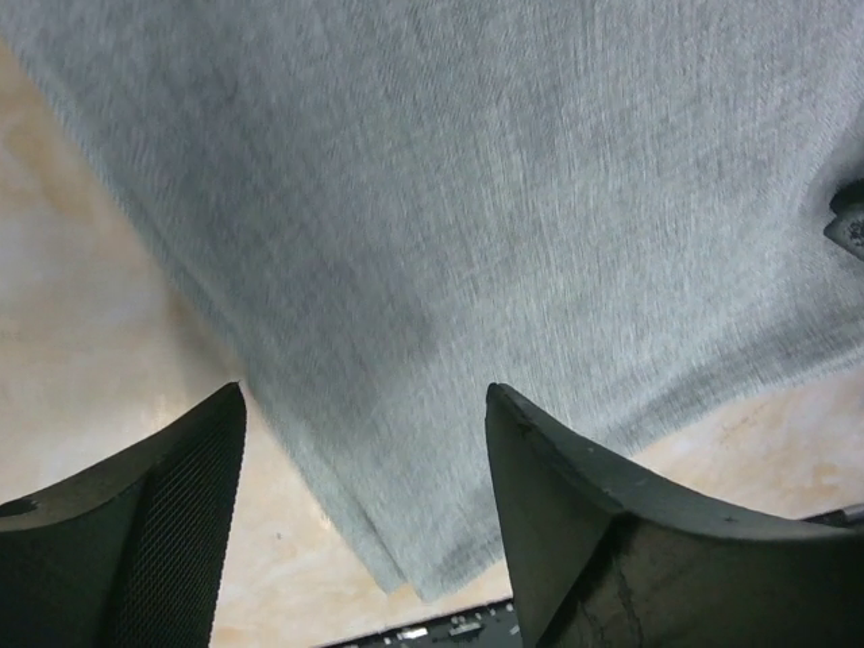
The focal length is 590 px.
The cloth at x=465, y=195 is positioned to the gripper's right.
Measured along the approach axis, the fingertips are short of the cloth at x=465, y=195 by thirty-eight millimetres.
